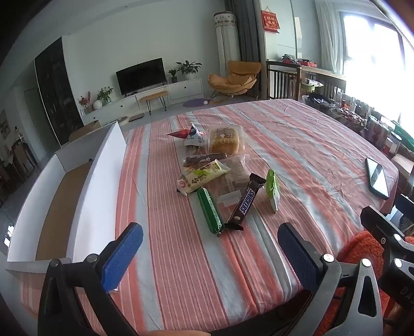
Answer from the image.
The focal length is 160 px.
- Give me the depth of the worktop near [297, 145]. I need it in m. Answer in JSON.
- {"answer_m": 0.39}
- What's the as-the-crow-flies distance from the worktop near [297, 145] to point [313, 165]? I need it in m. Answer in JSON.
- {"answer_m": 0.09}
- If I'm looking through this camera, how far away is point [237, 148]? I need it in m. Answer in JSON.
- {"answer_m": 0.37}
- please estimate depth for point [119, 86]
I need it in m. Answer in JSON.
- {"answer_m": 2.17}
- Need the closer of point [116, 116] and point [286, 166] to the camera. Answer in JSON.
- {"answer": "point [286, 166]"}
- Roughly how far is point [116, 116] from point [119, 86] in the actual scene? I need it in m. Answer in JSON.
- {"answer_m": 0.58}
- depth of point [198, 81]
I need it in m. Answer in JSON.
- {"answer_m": 2.43}
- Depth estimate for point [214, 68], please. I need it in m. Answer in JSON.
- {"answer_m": 2.46}
